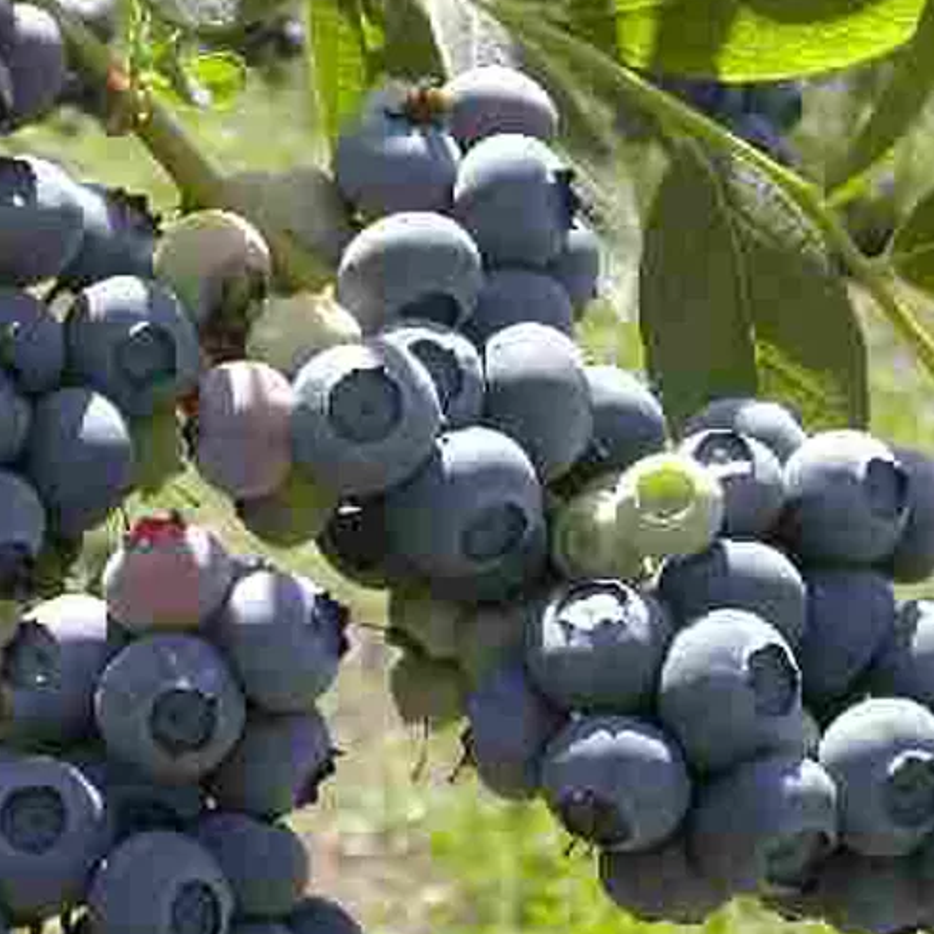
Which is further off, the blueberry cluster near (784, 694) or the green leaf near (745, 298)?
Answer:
The green leaf
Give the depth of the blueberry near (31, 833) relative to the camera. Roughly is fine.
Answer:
42 cm
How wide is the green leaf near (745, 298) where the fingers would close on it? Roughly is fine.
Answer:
2 cm
